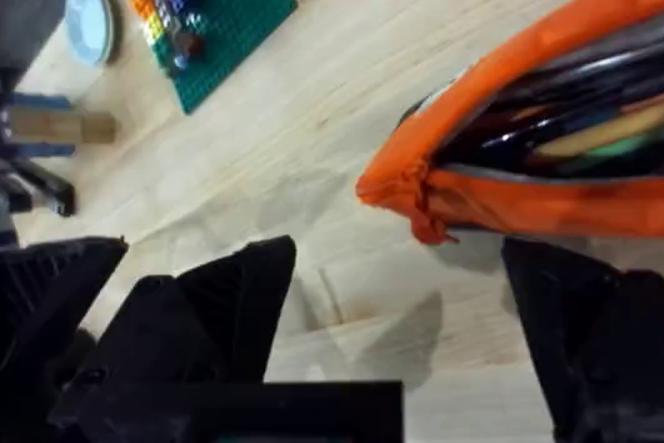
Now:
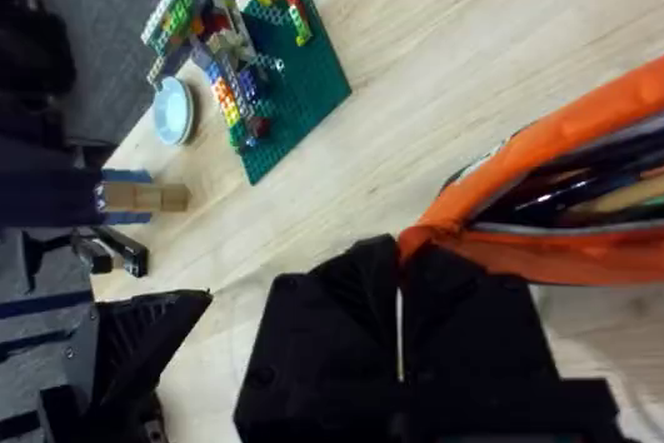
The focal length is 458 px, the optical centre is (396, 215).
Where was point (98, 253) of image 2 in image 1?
[14, 190]
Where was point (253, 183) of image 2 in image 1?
[187, 112]
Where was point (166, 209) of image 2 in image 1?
[90, 141]
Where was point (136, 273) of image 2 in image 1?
[63, 212]
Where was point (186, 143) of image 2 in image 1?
[109, 63]
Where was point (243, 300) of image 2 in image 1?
[182, 243]
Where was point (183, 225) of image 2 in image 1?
[111, 160]
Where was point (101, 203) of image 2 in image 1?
[8, 132]
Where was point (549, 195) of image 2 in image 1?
[516, 132]
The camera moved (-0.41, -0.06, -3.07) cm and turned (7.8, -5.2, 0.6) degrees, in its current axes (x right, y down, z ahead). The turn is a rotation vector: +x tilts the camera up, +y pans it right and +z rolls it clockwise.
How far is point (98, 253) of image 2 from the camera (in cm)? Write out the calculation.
Match in image 1: (14, 190)
Lens distortion: small
Corrected for the turn = (14, 190) rotated by (-7.8, 5.2, -0.6) degrees = (79, 256)
Shift in x = 79 - 98 = -19 px
Pixels from centre = 79 - 396 = -317 px
Depth = (focal length × move right - pixels from centre × move ahead) / shift = (458 × (-0.41) - (-317) × (-3.07)) / (-19) = (-187.78 - 973.19) / (-19) = -1160.97 / (-19) = 61.1 cm
